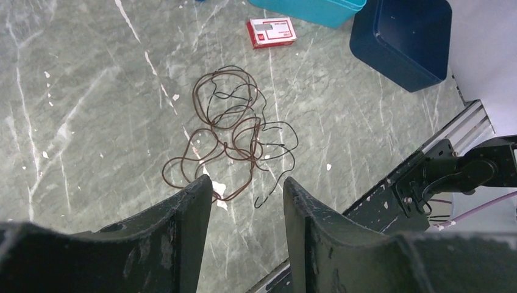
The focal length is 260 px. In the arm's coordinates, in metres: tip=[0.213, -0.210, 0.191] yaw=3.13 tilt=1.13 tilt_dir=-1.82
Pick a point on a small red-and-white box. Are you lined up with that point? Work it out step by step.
Small red-and-white box: pixel (272, 30)
Spot straight below the gripper: (184, 187)
Gap right in the picture ~ 0.104 m
Gap up in the picture ~ 0.224 m
Picture right, in the arm's axes = (cos(yaw), sin(yaw)) = (cos(3.13), sin(3.13)) = (-1.000, 0.012)
Picture up, in the arm's axes = (-sin(yaw), cos(yaw)) = (-0.012, -1.000)
Move = gap right * picture right + gap up * picture up = 0.104 * (-1.000, 0.012) + 0.224 * (-0.012, -1.000) = (-0.107, -0.223) m
Goal = tip + move = (0.213, -0.210) + (-0.107, -0.223) = (0.106, -0.433) m
Distance to move = sqrt((-0.107)**2 + (-0.223)**2) = 0.247 m
Lined up (within 0.02 m)? 0.247 >= 0.02, so no
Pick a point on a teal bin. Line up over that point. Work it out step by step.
Teal bin: pixel (325, 12)
Spot straight below the gripper: (184, 187)
Gap right in the picture ~ 0.191 m
Gap up in the picture ~ 0.273 m
Picture right, in the arm's axes = (cos(yaw), sin(yaw)) = (cos(3.13), sin(3.13)) = (-1.000, 0.012)
Picture up, in the arm's axes = (-sin(yaw), cos(yaw)) = (-0.012, -1.000)
Move = gap right * picture right + gap up * picture up = 0.191 * (-1.000, 0.012) + 0.273 * (-0.012, -1.000) = (-0.194, -0.271) m
Goal = tip + move = (0.213, -0.210) + (-0.194, -0.271) = (0.019, -0.481) m
Distance to move = sqrt((-0.194)**2 + (-0.271)**2) = 0.333 m
Lined up before moving (within 0.02 m)? 0.333 >= 0.02, so no
